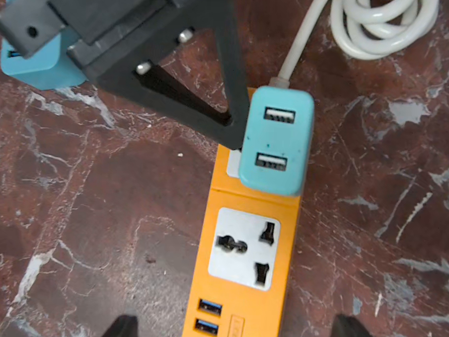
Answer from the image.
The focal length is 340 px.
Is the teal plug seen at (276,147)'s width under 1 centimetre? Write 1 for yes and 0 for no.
0
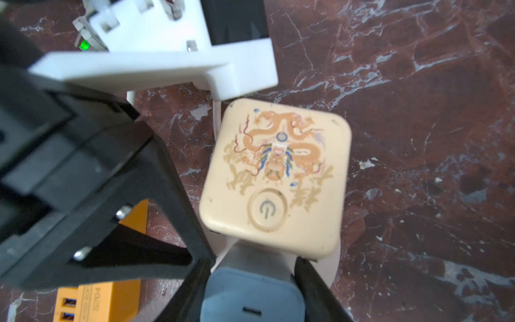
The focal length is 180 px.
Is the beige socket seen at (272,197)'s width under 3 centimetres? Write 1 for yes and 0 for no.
0
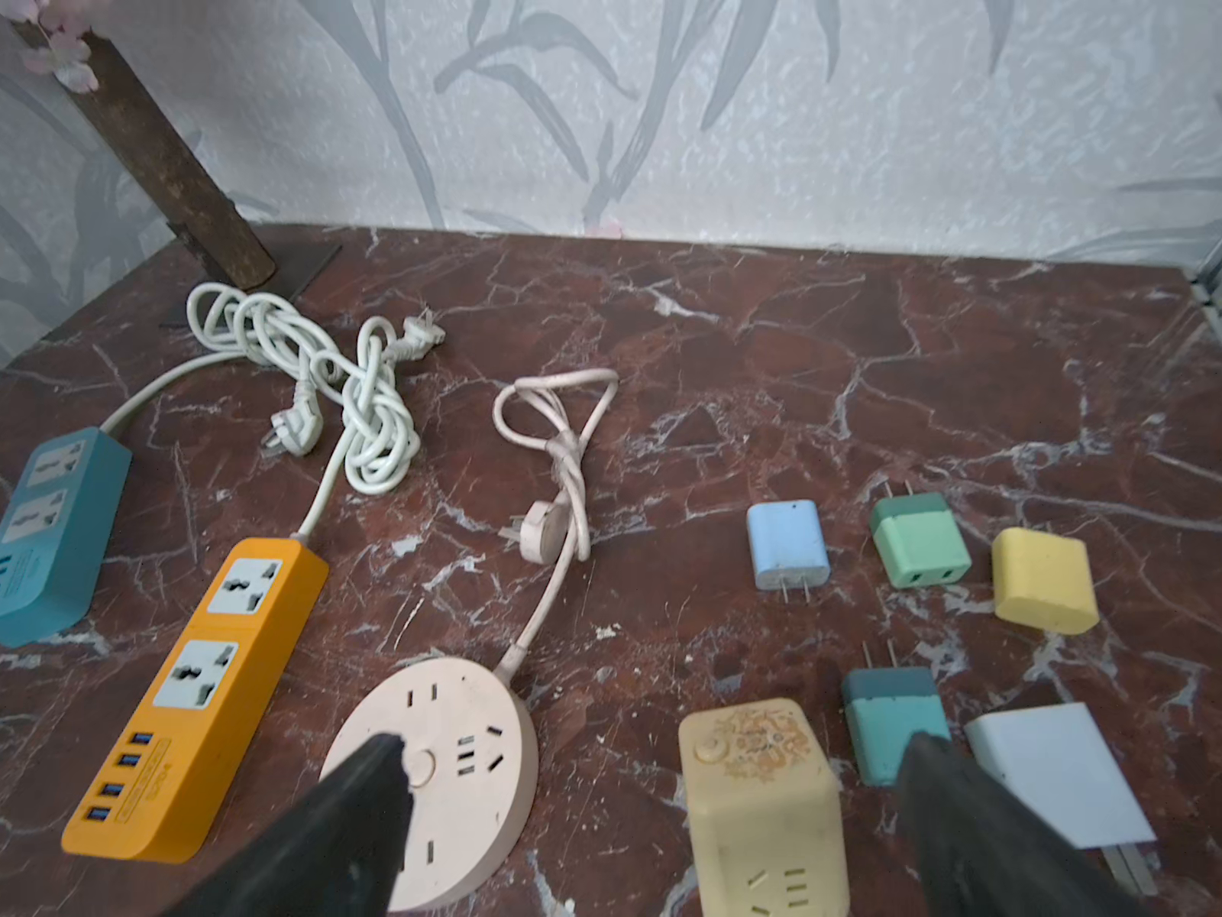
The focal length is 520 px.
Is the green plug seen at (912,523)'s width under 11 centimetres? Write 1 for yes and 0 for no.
1
